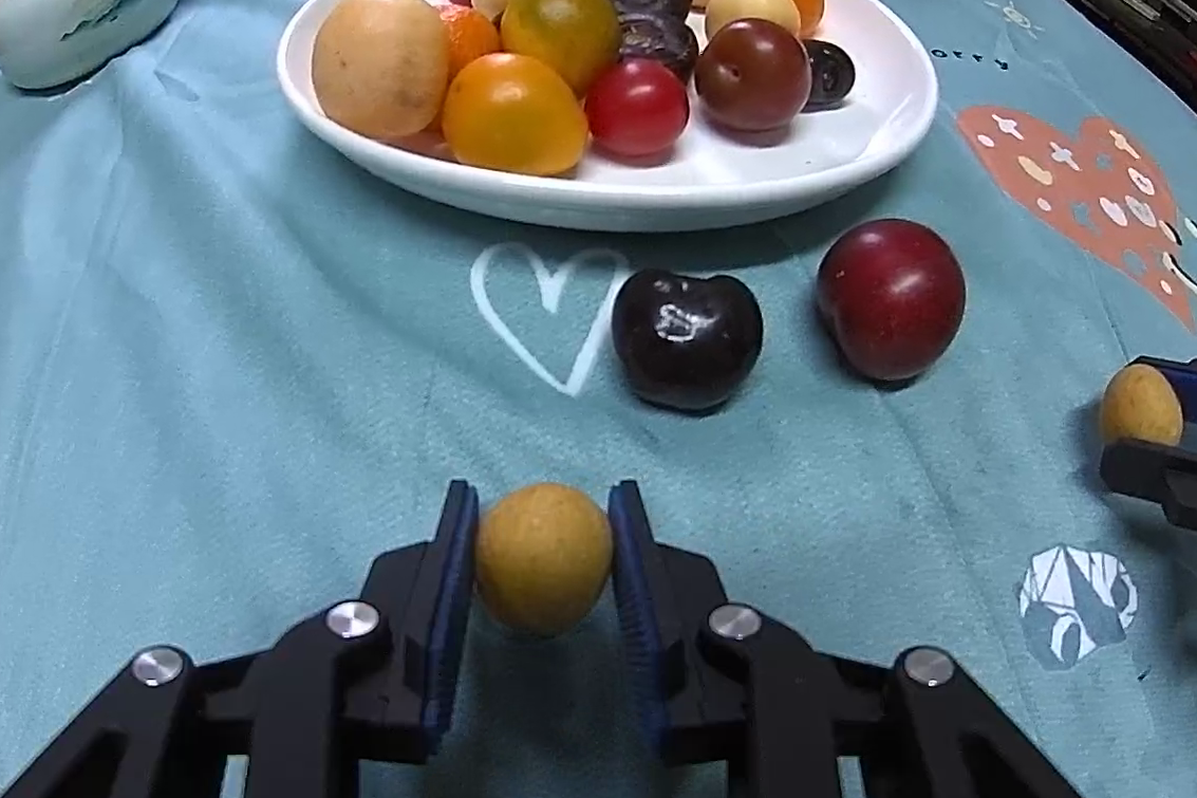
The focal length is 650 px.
If the arm must grab whichever item is horizontally nearer the right edge of the image, which does it take, the red plum at (892, 299) or the small yellow fruit at (543, 561)?
Answer:
the red plum
Which side of the red plum at (892, 299) needs a block so the dark plum at (686, 339) can't slide sideways into it, left or right, from the camera's view?
Answer:
left
Suppose the image is a map with north at the bottom. Is the small yellow fruit at (543, 561) north of the dark plum at (686, 339)?
Answer:
yes
